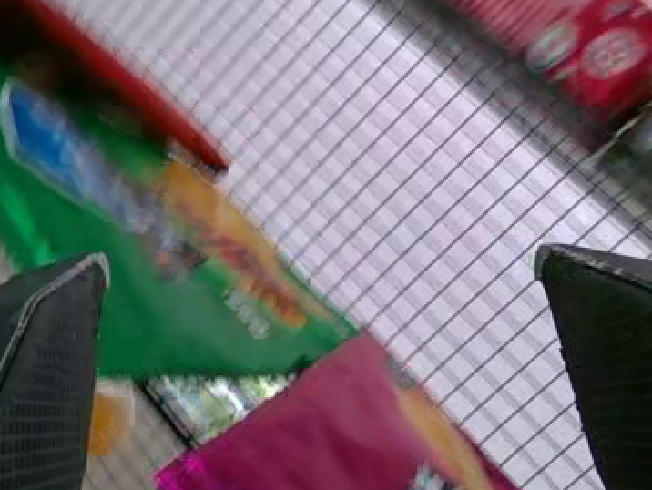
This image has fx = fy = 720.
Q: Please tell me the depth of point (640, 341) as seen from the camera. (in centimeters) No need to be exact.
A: 8cm
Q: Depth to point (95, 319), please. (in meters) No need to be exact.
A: 0.10m
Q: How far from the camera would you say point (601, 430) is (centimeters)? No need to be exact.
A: 9cm
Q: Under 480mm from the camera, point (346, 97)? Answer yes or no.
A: no
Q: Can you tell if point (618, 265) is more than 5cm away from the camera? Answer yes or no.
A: yes
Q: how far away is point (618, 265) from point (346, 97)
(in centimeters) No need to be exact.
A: 73cm
